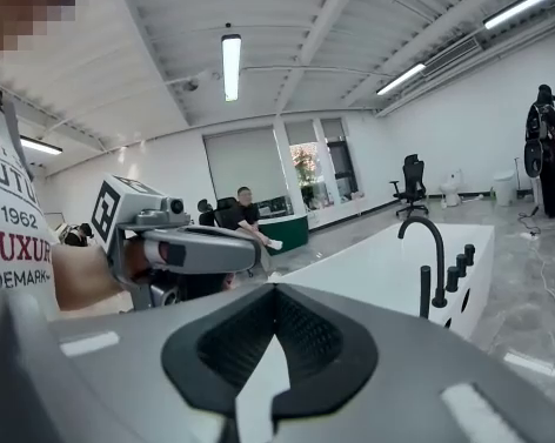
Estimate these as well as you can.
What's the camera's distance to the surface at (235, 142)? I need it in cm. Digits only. 352.1
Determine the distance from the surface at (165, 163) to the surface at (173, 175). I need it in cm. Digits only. 30.7
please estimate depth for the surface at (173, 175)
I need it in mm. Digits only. 3145
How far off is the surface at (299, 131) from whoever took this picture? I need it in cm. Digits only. 376.9
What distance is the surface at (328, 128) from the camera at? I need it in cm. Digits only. 395.9
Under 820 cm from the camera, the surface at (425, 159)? Yes
